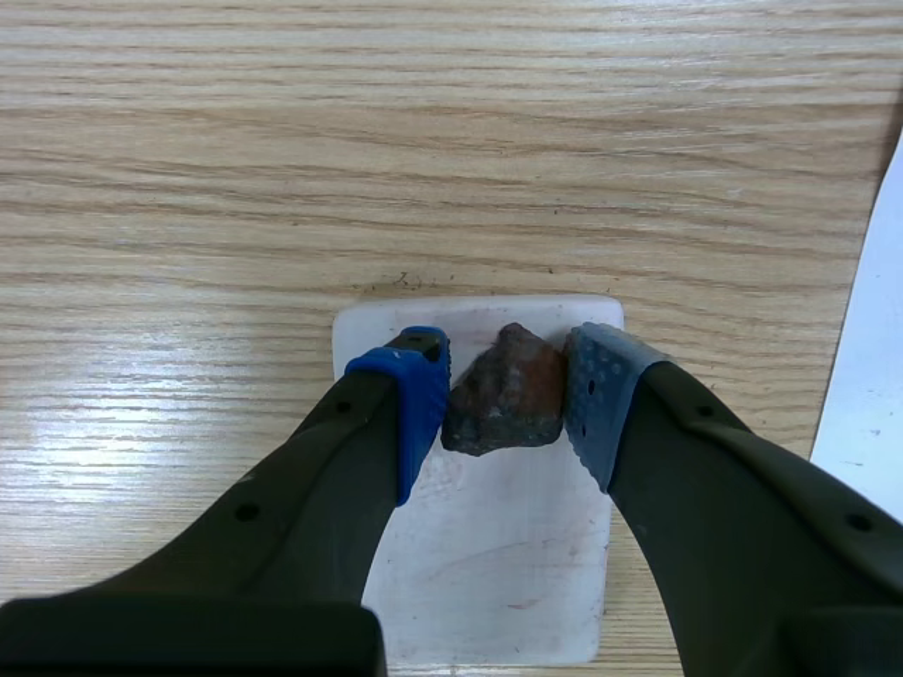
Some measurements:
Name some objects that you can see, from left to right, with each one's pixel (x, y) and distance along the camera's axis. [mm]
white rectangular plate: [497, 557]; 135 mm
white paper sheet: [859, 435]; 136 mm

